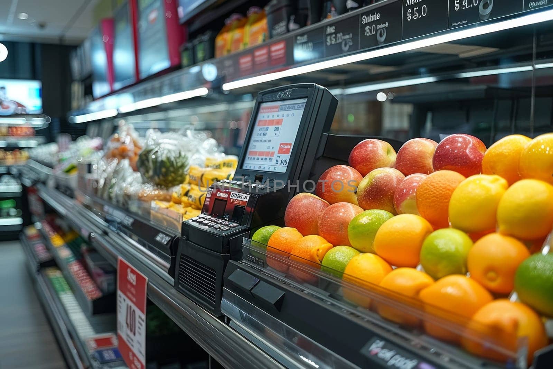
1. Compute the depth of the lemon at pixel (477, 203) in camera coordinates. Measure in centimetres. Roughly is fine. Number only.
79
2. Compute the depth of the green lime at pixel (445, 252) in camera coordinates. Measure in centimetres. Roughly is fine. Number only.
77
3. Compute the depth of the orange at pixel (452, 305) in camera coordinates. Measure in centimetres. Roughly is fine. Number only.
73
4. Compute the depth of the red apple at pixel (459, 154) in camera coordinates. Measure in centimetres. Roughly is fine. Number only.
92
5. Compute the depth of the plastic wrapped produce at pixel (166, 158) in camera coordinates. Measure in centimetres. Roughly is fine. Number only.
172
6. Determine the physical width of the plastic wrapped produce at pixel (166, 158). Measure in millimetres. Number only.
150
